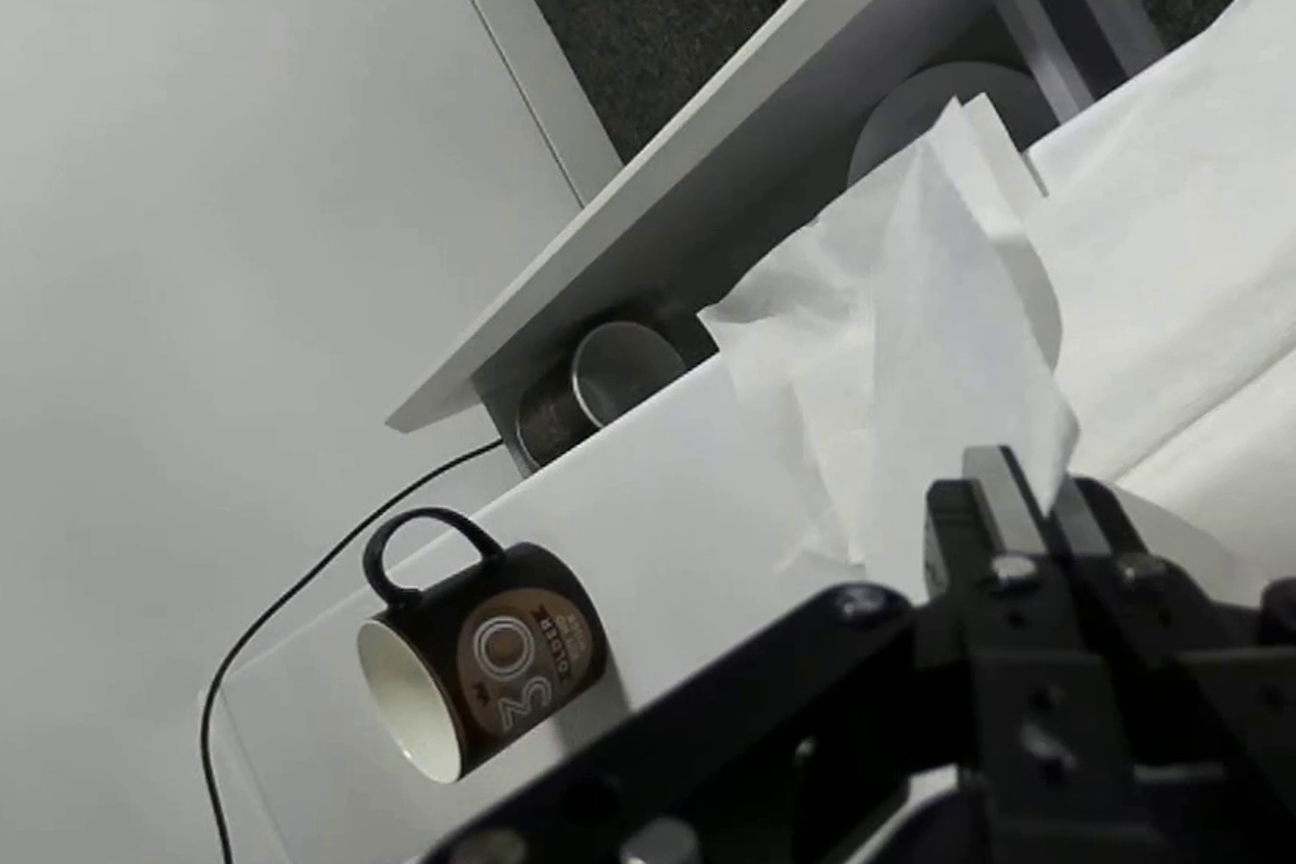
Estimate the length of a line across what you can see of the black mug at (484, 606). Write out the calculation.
True size ≈ 11.1 cm
Opposite edges: (369, 688), (555, 557)
Size in the image = sqrt((555 - 369)^2 + (688 - 557)^2) = 228 px
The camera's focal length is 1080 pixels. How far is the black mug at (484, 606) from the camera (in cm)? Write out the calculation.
Distance from the camera = focal length * true size / size in the image = 1080 * 11.1 / 228 = 52.6 cm
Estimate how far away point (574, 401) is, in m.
0.706
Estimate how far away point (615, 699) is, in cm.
56.4
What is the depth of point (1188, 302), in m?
0.283
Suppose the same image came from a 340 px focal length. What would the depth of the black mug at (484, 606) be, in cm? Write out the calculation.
Distance from the camera = focal length * true size / size in the image = 340 * 11.1 / 228 = 16.6 cm
